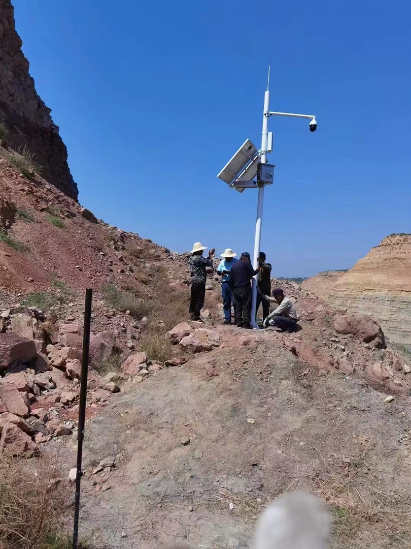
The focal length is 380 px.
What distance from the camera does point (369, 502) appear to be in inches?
141

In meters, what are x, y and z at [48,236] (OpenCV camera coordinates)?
(-3.96, -0.97, 9.61)

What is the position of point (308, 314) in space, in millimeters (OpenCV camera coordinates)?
(2048, 800, 7559)

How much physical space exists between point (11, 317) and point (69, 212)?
250 inches

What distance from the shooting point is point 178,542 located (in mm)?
3064

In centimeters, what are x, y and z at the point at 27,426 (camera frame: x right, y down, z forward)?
(-196, 167, 420)

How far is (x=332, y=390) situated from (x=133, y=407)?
8.59 feet

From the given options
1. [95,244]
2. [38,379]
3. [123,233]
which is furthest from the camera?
[123,233]

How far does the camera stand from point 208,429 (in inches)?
175

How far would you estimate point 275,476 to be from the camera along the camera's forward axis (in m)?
3.88

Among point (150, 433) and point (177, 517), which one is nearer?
point (177, 517)

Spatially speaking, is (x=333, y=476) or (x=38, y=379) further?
(x=38, y=379)

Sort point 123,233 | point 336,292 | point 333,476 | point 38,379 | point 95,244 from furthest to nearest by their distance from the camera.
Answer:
point 336,292
point 123,233
point 95,244
point 38,379
point 333,476

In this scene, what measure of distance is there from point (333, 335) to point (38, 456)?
16.5 ft

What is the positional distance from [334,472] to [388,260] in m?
32.5

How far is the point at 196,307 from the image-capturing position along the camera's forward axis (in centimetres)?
750

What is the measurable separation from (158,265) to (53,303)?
237 inches

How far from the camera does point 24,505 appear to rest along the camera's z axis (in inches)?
110

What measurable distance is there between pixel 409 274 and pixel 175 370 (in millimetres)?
30315

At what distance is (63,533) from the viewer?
290 centimetres

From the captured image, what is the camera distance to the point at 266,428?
4434mm

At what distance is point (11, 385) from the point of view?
469 centimetres

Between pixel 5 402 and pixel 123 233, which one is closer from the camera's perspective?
pixel 5 402
